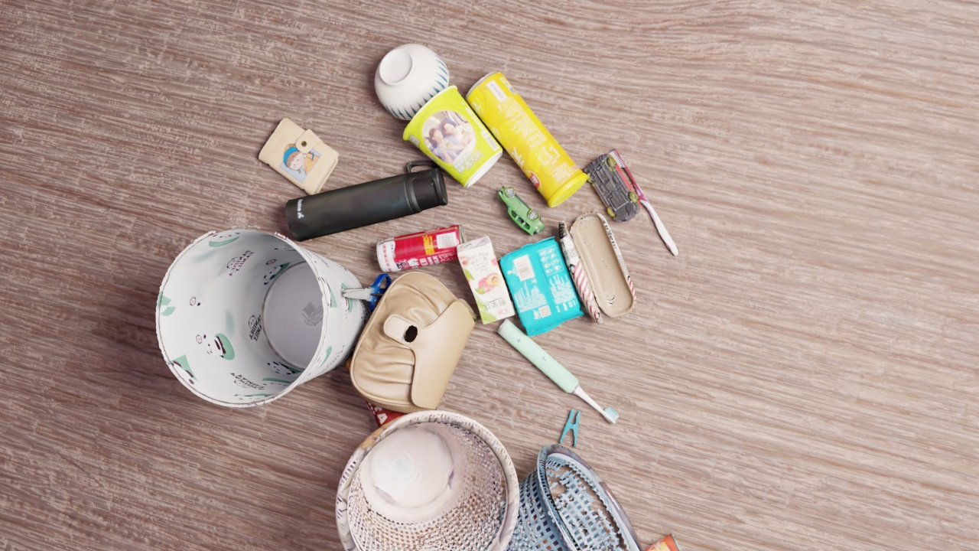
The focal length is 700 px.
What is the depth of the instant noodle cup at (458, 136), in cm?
105.6
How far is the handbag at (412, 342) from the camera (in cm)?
102.7
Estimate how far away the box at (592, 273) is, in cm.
103.2
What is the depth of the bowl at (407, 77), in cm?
107.4
